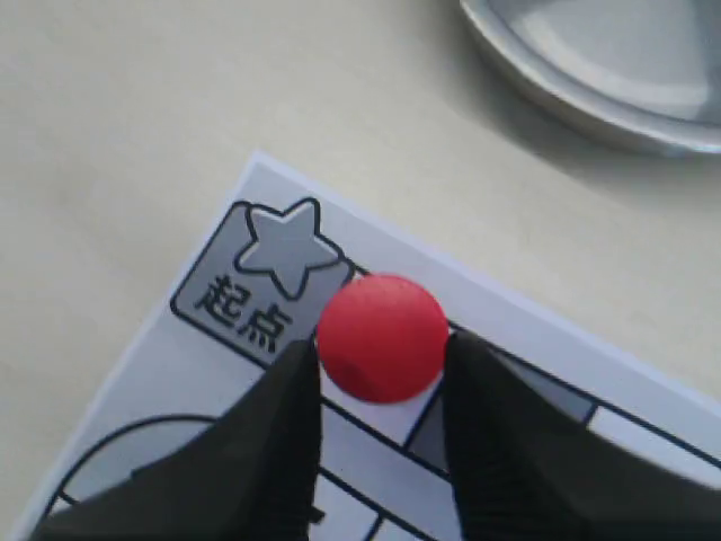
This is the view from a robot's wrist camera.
What is the direct line distance between the surface at [486, 463] and the surface at [490, 52]? Reply in plain English. -> The distance separating the surface at [486, 463] and the surface at [490, 52] is roughly 136 millimetres.
What's the distance between the surface at [329, 69] and the surface at [459, 413]? Reply in plain English. -> The estimated distance from the surface at [459, 413] to the surface at [329, 69] is 152 millimetres.
At what distance from the camera does the surface at [532, 384] appear? Reply in plain English. -> Relative to the camera, the surface at [532, 384] sits at a depth of 186 millimetres.
What depth does the camera see the surface at [486, 463] at? Reply in plain English. -> The depth of the surface at [486, 463] is 78 millimetres.
Depth of the surface at [419, 77] from the viewer? Reply in plain English. -> Measured from the camera, the surface at [419, 77] is 206 millimetres away.
Quick one: depth of the surface at [459, 413]? Reply in plain English. -> In camera coordinates, the surface at [459, 413] has a depth of 95 millimetres.
